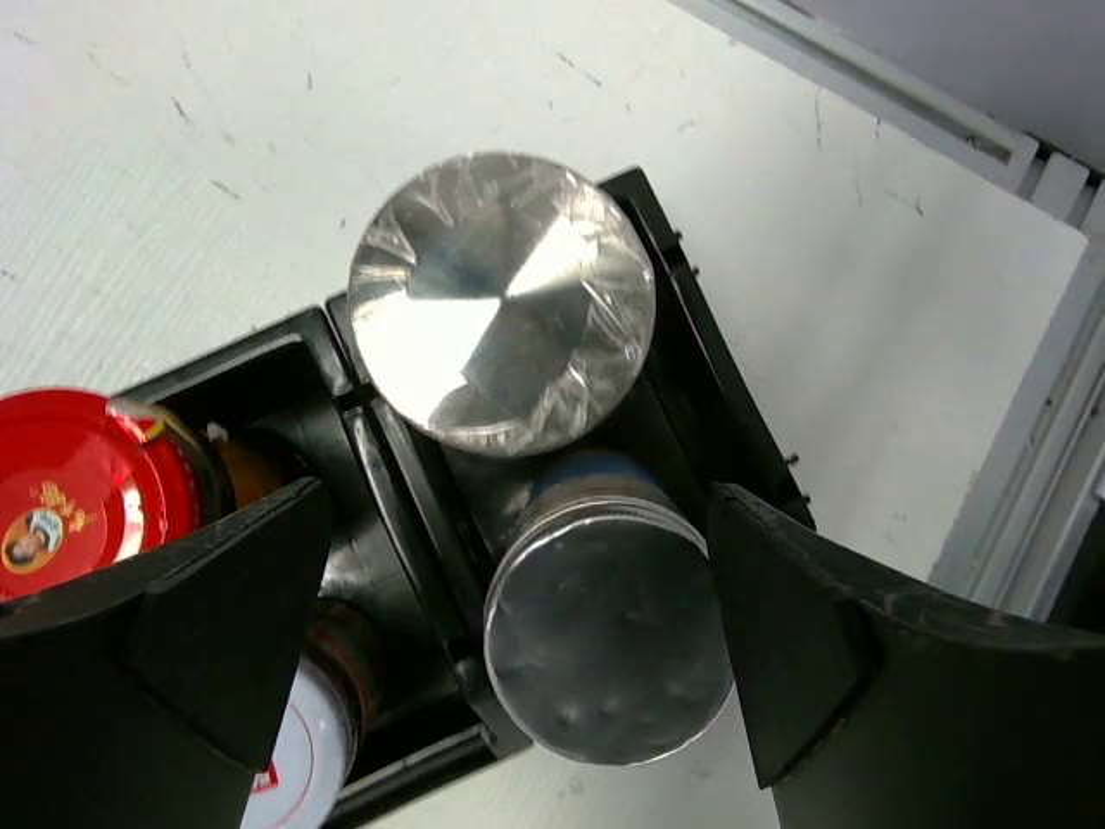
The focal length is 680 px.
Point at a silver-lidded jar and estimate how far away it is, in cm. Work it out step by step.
Pixel: (501, 303)
Endpoints: (379, 209), (622, 398)
Apparent size = √((622 - 379)² + (398 - 209)²) = 308 px
Physical size ≈ 6.8 cm
Distance = focal length · physical size / apparent size = 680 · 6.8 / 308 = 15.0 cm
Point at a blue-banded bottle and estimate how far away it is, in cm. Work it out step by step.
Pixel: (599, 631)
Endpoints: (484, 632), (715, 590)
Apparent size = √((715 - 484)² + (632 - 590)²) = 235 px
Physical size ≈ 4.8 cm
Distance = focal length · physical size / apparent size = 680 · 4.8 / 235 = 13.9 cm
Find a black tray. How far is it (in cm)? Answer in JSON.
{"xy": [712, 389], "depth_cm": 24.0}
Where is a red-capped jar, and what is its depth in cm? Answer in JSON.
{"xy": [78, 493], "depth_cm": 15.7}
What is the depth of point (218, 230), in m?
0.305
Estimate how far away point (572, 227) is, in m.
0.152
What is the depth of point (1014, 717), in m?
0.053
